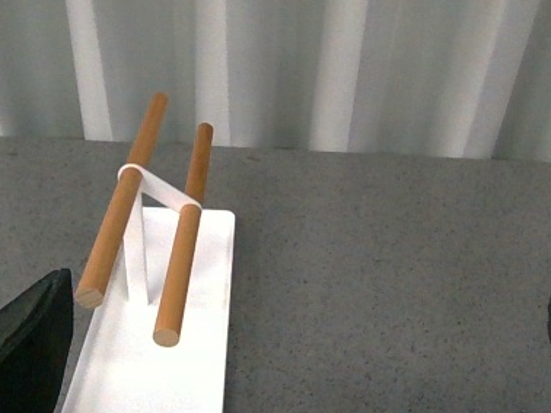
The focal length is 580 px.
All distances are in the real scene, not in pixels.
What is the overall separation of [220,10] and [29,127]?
29.7 cm

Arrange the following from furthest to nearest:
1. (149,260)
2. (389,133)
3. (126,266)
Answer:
(389,133) → (149,260) → (126,266)

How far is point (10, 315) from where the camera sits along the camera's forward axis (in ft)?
0.273

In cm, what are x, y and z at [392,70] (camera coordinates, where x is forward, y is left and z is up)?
(67.3, -13.6, 15.8)

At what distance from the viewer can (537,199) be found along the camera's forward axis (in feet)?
2.193

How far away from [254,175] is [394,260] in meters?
0.196

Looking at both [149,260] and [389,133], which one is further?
[389,133]

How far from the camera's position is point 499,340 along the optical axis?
48.6 centimetres

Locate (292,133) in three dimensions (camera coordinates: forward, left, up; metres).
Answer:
(0.726, -0.021, 0.092)

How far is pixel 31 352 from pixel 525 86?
0.726 meters

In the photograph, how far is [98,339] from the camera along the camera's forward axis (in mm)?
455

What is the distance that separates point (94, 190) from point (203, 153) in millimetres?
200

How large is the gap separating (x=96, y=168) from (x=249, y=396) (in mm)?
352

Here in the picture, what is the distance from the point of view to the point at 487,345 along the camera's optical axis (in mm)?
481

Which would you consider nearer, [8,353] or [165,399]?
[8,353]

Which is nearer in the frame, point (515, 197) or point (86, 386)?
point (86, 386)

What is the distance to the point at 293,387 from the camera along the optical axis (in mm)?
433

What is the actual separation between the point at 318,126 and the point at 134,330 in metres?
0.351

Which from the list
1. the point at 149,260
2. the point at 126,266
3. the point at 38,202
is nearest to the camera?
the point at 126,266

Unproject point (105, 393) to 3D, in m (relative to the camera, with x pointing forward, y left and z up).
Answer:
(0.415, 0.120, -0.132)

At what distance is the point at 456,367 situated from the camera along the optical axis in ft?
1.510

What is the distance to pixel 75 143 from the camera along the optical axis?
70.7 centimetres

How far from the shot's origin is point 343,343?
0.471m
